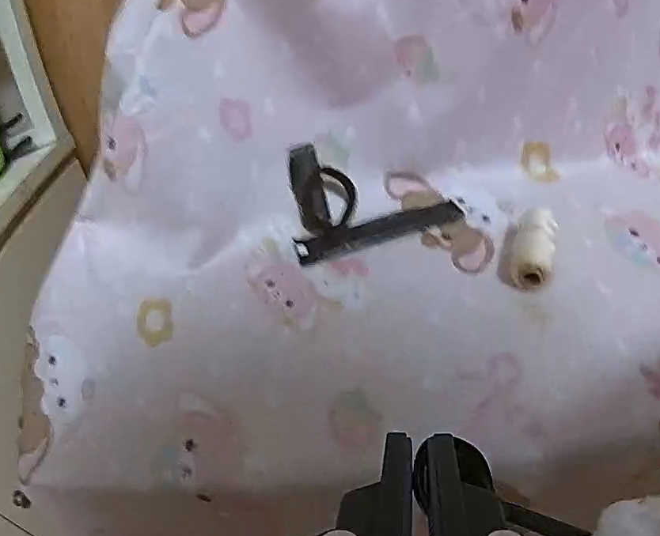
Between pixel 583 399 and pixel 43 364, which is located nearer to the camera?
pixel 583 399

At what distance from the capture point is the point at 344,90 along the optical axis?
0.931 feet

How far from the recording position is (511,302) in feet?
0.739

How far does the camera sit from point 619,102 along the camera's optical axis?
11.27 inches

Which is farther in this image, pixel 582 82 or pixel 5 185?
pixel 5 185

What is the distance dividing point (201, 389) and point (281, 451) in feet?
0.184

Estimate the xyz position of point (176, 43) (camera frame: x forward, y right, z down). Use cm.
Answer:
(24.9, -9.2, -12.9)

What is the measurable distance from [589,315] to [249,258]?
193mm

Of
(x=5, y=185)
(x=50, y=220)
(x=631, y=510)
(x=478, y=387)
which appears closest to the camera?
(x=631, y=510)

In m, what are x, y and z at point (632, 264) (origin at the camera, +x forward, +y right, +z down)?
(0.228, 0.163, -0.005)

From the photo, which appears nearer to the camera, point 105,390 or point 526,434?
point 526,434

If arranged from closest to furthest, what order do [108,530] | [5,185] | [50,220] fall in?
[108,530]
[5,185]
[50,220]

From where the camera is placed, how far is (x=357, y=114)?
0.957 ft

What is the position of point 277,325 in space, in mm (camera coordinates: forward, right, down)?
(245, -27, 28)

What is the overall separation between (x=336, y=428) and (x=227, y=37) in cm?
22.3

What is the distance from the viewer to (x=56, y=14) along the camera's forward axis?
592 millimetres

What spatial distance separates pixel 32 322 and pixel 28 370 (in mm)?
31

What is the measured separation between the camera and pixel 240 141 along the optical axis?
0.282 m

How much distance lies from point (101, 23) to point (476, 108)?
24.39 inches

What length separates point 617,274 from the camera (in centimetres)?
22.5

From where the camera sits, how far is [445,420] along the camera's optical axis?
18.3 centimetres

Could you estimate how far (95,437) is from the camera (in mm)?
211

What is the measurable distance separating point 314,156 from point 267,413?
0.156 metres
